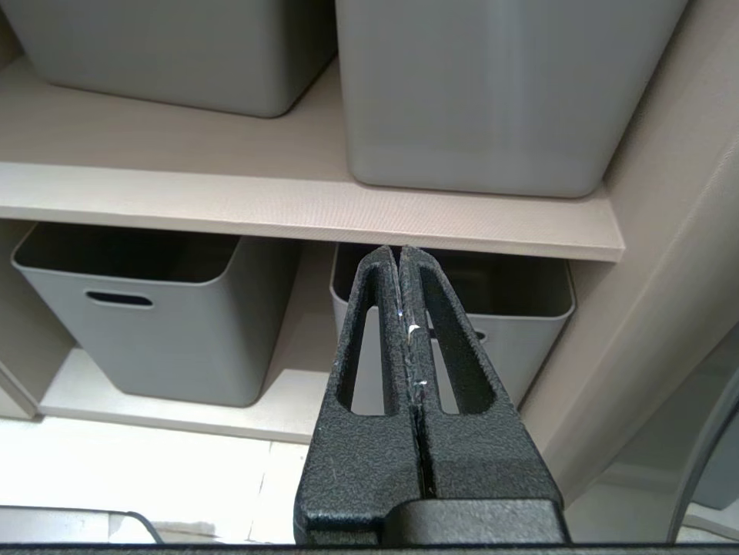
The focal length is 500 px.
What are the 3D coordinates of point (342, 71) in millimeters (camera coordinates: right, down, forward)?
(-22, -166, 403)

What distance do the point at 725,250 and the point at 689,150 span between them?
7.4 cm

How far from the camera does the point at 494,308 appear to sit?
0.77m

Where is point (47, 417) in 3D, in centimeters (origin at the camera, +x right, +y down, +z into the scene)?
(-52.0, 22.5, 78.5)

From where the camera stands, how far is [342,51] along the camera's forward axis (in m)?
0.39

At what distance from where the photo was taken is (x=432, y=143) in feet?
1.41

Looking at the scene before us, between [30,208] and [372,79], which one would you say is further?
[30,208]

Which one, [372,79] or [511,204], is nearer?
[372,79]

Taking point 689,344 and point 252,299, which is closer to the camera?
point 689,344

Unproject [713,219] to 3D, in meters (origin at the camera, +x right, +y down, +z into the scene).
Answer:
(0.229, -0.039, 0.336)

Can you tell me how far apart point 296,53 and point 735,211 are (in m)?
0.43

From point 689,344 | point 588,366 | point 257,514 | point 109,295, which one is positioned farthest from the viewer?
point 257,514

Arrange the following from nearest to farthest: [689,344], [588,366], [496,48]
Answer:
[496,48] < [689,344] < [588,366]

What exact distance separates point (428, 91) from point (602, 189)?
19.9 centimetres

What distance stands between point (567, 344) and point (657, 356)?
0.352 feet

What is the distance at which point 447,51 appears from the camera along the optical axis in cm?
36.6

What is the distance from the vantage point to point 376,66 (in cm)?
38.3

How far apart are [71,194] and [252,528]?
0.49m

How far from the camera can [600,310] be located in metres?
0.47

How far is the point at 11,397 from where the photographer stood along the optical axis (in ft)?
2.34

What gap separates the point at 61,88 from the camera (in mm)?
609

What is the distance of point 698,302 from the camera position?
39.1cm

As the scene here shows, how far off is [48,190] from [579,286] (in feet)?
1.77
